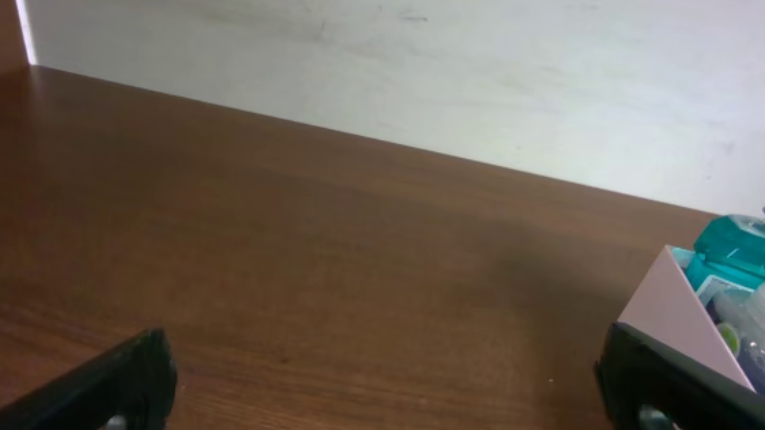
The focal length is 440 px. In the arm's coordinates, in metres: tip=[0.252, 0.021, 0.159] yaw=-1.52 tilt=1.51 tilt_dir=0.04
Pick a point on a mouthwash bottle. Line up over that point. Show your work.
Mouthwash bottle: at (752, 241)
Spot straight below the gripper: below the picture
Error right in the picture ≈ 0.246 m
Error up in the picture ≈ 0.163 m
Picture right, in the arm's axes = (cos(yaw), sin(yaw)) = (cos(-1.52), sin(-1.52)) = (0.051, -0.999)
Picture up, in the arm's axes = (-sin(yaw), cos(yaw)) = (0.999, 0.051)
Move = error right * picture right + error up * picture up = 0.246 * (0.051, -0.999) + 0.163 * (0.999, 0.051) = (0.175, -0.237) m
Goal = tip + move = (0.252, 0.021) + (0.175, -0.237) = (0.427, -0.216) m
Distance to move = sqrt(0.175^2 + (-0.237)^2) = 0.295 m
Lined up already (within 0.02 m)? 0.295 >= 0.02, so no
